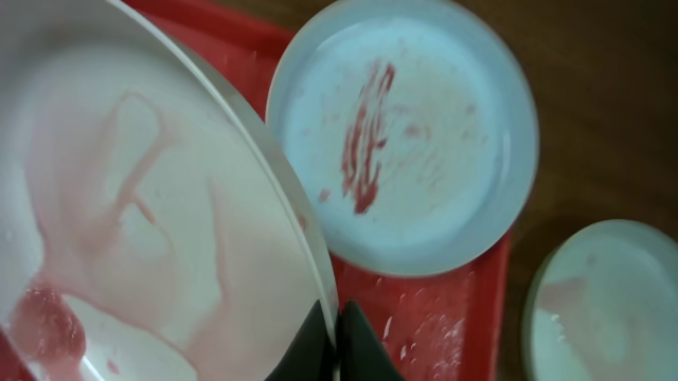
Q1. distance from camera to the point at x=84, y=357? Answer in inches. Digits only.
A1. 5.8

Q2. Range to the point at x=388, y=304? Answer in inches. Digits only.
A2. 8.8

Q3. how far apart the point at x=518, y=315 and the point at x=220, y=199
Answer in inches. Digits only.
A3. 9.3

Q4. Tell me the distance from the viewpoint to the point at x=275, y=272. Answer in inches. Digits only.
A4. 4.1

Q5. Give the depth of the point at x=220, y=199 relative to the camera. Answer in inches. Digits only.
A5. 4.2

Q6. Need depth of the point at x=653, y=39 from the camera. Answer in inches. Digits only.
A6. 13.8

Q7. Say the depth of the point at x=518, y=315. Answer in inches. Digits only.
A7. 9.7

